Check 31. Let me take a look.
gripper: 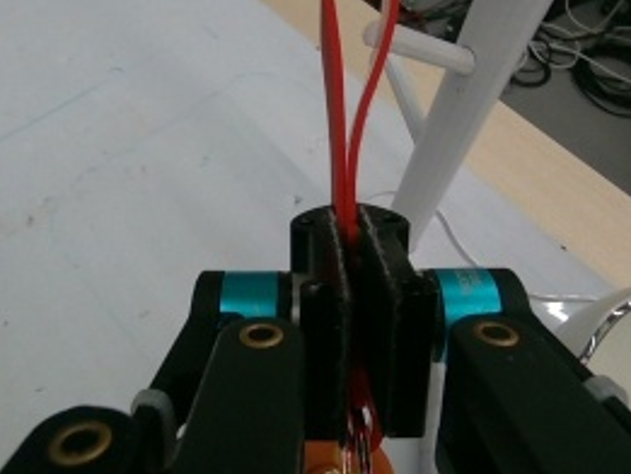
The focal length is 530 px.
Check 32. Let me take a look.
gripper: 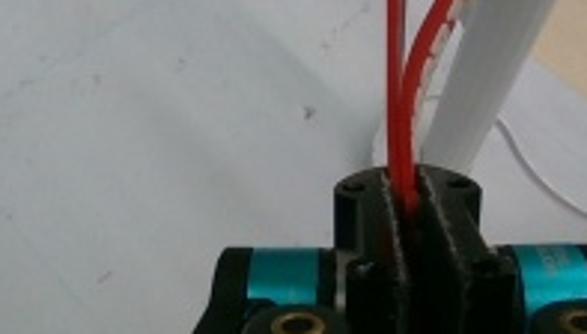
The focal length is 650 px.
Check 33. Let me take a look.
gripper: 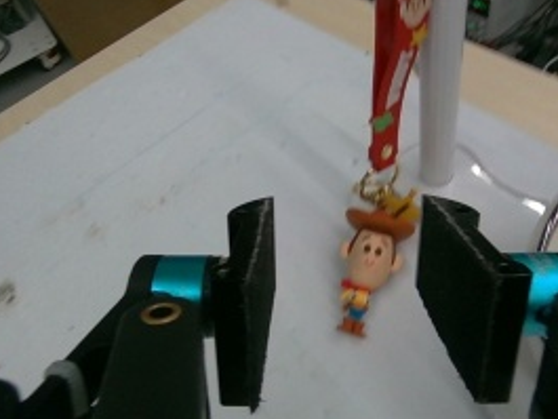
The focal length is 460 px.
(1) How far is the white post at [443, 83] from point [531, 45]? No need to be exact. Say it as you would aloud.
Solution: One hundred twenty-eight centimetres
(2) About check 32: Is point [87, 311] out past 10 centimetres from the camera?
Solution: Yes
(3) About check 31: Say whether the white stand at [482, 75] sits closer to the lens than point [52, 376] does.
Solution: Yes
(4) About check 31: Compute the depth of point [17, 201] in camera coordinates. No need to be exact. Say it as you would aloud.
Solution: Twenty-seven centimetres
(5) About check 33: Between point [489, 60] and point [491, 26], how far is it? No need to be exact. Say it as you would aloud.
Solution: One hundred six centimetres
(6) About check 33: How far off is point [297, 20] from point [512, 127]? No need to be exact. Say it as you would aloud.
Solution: Twenty-three centimetres
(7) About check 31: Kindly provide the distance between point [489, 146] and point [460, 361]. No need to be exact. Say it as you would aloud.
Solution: Twenty-nine centimetres
